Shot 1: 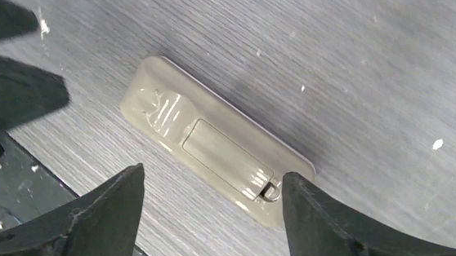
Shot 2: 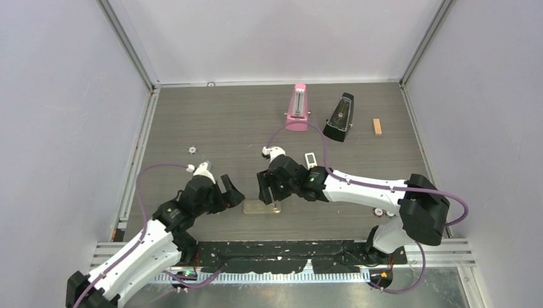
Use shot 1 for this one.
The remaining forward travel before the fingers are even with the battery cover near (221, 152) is 4.7 centimeters.
